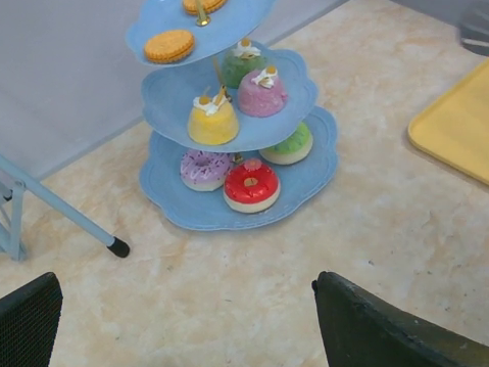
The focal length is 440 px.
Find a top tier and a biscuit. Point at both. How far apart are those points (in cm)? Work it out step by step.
Top tier: at (242, 13), depth ≈ 42.2 cm
Biscuit: at (169, 46), depth ≈ 40.8 cm
Difference in the image plane ≈ 7.9 cm
Depth difference = 42.2 - 40.8 = 1.4 cm
Straight-line distance = sqrt(difference in the image plane^2 + depth difference^2) = sqrt(7.9^2 + 1.4^2) = 8.0 cm
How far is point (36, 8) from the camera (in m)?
0.560
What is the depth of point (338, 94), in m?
0.628
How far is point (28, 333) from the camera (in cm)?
11.7
